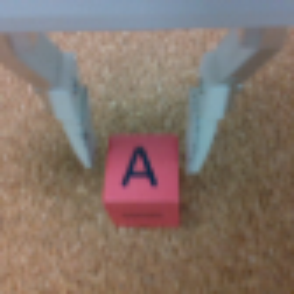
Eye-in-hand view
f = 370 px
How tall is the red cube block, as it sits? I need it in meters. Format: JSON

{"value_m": 0.036}

